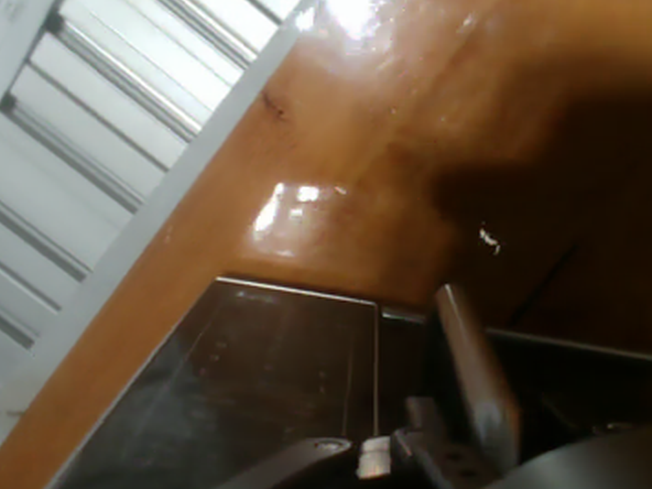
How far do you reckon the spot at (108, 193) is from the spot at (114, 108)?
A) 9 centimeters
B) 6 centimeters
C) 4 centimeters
C)
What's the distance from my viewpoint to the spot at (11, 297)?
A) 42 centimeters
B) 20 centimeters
A)
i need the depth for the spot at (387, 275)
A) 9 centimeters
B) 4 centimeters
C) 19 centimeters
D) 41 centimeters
D)
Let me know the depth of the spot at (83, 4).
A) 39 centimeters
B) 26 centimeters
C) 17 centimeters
A)
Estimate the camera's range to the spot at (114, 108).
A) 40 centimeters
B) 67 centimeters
A)
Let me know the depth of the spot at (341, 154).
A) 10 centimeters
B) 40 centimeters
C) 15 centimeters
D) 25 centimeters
B)
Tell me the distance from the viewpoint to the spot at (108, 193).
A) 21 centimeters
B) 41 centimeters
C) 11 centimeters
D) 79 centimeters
B)
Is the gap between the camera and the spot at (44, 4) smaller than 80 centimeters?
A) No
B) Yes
B)
